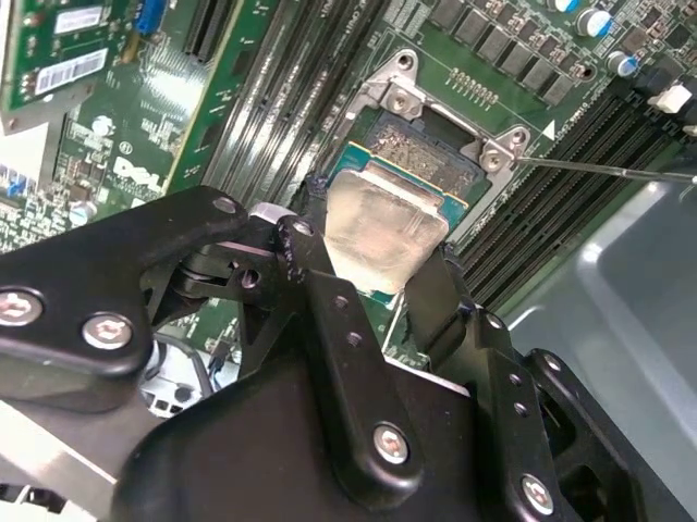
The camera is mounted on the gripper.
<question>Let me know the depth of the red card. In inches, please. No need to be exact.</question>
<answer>Not in this picture</answer>
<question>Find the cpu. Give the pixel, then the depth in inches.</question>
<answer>column 383, row 228, 6 in</answer>
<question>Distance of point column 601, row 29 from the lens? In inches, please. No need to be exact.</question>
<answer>6</answer>
